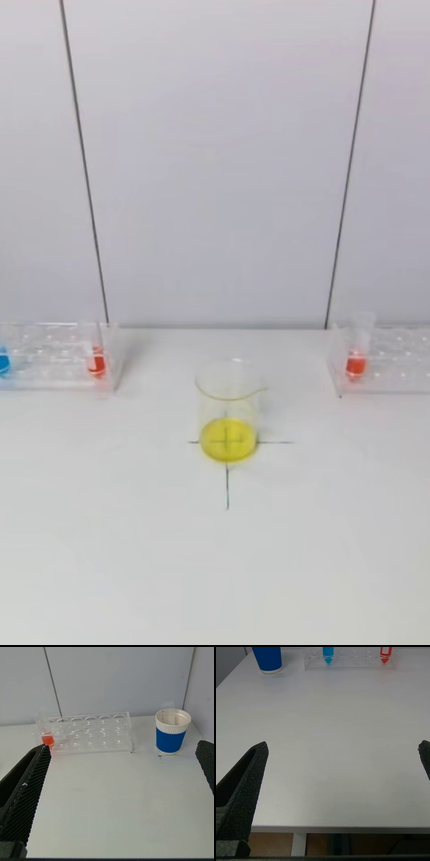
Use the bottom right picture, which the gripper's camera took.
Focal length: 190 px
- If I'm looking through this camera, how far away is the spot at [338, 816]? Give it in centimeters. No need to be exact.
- Depth: 22 cm.
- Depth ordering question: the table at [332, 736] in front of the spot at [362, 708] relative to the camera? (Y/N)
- Y
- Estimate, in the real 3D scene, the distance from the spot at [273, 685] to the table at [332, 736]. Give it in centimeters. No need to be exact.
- Best guess: 24 cm.
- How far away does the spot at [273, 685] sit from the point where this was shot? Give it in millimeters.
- Roughly 467 mm.
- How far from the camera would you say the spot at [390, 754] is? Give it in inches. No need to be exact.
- 11 in from the camera.
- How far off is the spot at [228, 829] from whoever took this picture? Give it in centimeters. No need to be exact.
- Looks like 7 cm.
